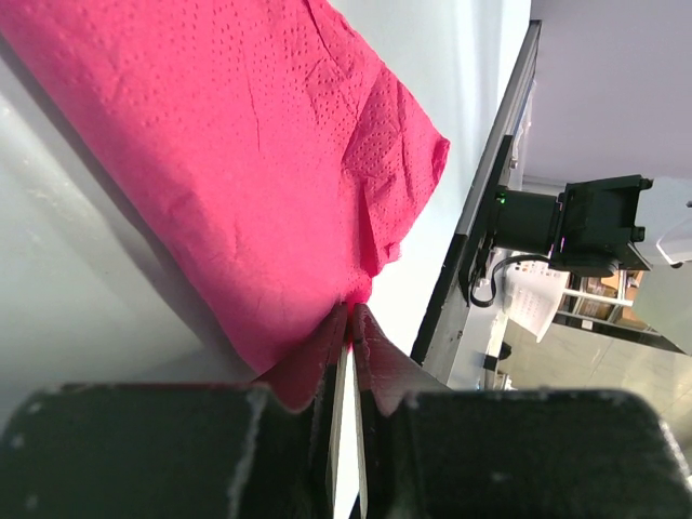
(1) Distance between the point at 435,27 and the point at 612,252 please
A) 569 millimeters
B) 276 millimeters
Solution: B
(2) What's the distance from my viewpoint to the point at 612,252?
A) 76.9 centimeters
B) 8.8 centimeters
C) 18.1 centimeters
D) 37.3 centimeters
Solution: D
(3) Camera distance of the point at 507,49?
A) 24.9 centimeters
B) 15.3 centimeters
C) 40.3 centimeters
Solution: C
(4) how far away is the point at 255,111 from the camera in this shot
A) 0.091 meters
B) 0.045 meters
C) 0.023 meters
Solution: A
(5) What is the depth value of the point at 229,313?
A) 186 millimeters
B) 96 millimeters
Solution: B
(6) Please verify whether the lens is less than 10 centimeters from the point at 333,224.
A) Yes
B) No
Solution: B
